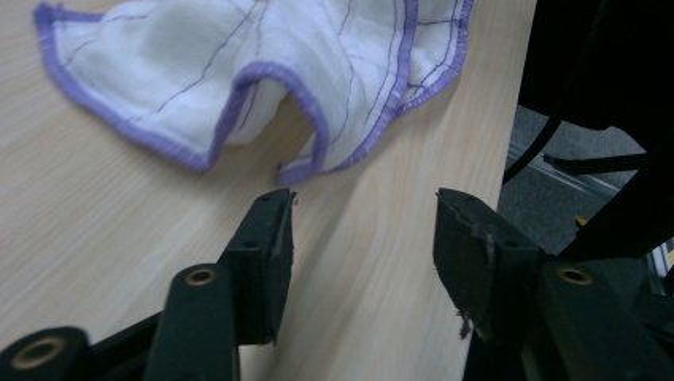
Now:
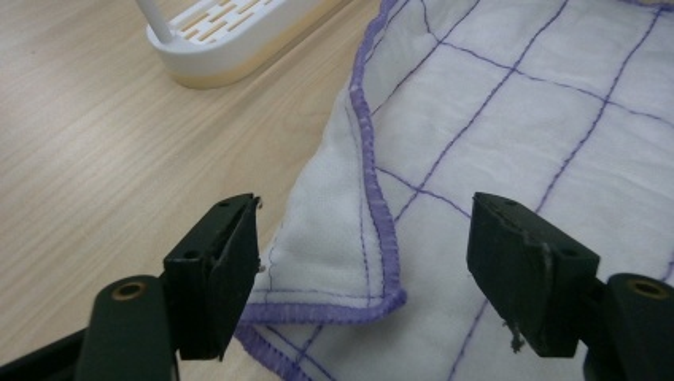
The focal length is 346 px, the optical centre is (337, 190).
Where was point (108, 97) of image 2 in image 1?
out of view
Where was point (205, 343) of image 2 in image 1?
on the gripper
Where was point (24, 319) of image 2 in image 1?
out of view
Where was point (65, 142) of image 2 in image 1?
out of view
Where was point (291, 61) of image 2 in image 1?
out of view
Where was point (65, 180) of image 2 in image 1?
out of view
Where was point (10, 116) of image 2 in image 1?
out of view
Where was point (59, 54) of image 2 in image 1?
out of view
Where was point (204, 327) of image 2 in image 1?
on the gripper
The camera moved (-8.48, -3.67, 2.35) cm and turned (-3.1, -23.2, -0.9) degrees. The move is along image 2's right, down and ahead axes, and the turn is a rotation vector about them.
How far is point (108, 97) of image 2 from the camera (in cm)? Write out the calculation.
In image 1: out of view, so can't triangulate
Depth: about 20.4 cm
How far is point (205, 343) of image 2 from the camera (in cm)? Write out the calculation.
In image 1: it moves with the camera, so can't triangulate
Depth: about 6.8 cm
